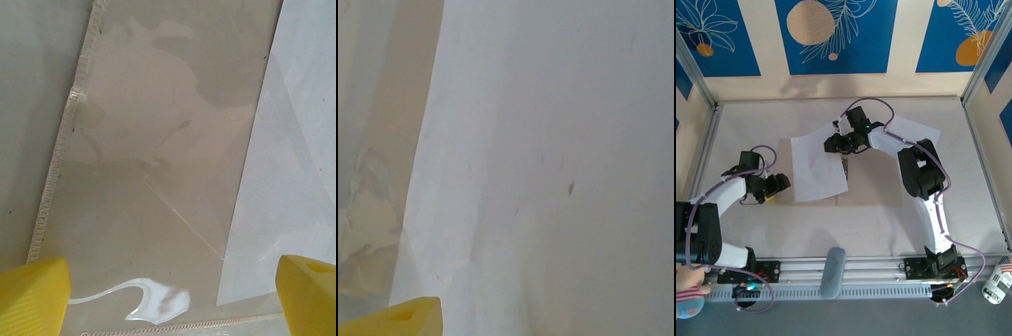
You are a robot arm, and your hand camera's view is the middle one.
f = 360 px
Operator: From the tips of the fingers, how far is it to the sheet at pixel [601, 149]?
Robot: about 0.074 metres
